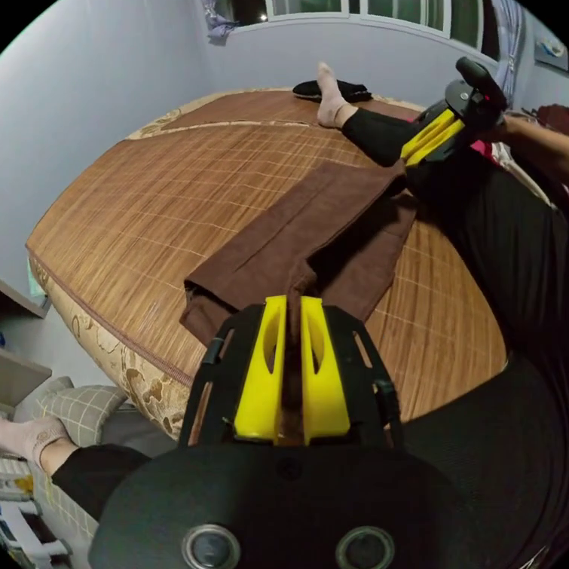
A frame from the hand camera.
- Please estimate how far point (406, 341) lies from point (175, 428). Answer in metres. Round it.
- About 0.37 m apart.
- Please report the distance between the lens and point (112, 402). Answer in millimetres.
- Approximately 325 mm.
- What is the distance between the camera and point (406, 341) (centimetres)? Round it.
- Close to 27 cm.
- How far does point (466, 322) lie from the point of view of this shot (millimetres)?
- It's roughly 281 mm from the lens.
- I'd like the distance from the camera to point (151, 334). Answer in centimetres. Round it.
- Depth: 30 cm.
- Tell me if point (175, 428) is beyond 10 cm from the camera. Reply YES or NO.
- YES
